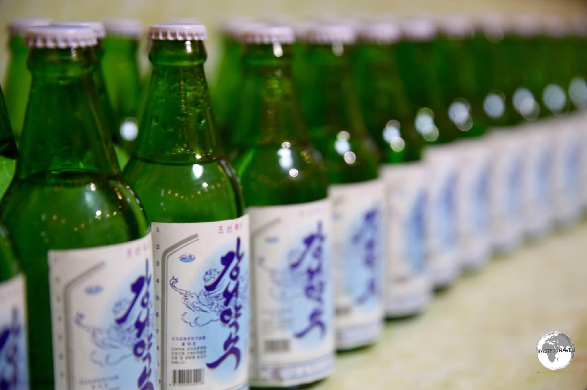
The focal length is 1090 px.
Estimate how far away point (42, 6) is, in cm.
80.1
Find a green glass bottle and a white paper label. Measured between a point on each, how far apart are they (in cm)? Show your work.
Green glass bottle: pixel (282, 220), depth ≈ 64.9 cm
White paper label: pixel (292, 294), depth ≈ 66.4 cm
Difference in the image plane ≈ 4.6 cm
Depth difference = 66.4 - 64.9 = 1.5 cm
Distance = √(difference in the image plane² + depth difference²) = √(4.6² + 1.5²) = 4.8 cm
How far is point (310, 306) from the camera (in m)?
0.672
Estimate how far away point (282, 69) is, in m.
0.654
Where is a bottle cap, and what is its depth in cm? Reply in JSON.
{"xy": [60, 37], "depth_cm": 51.5}
